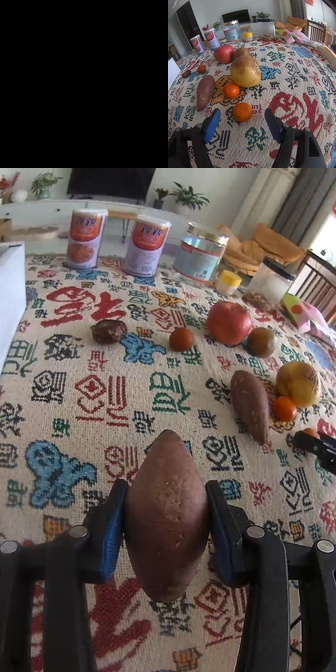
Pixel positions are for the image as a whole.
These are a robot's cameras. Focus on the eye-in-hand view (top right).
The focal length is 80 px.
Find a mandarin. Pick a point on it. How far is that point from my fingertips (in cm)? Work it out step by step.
Where the fingertips would meet: pixel (242, 110), depth ≈ 12.9 cm
Mandarin: pixel (242, 112), depth ≈ 11.6 cm
Ahead = object depth - fingertip depth = 11.6 - 12.9 = -1.3 cm
Right of the fingertips ≈ 0.0 cm
Down from the fingertips ≈ -0.2 cm
Total distance = sqrt(ahead^2 + right^2 + down^2) = sqrt((-1.3)^2 + 0.0^2 + (-0.2)^2) = 1.3 cm
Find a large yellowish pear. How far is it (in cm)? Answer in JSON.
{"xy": [245, 71], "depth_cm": 12.5}
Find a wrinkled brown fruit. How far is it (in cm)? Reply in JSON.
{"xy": [186, 74], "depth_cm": 25.0}
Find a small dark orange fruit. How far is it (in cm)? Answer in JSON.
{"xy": [201, 69], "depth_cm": 23.2}
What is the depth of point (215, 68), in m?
0.249
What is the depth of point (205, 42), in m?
2.158
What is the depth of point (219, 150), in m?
0.099
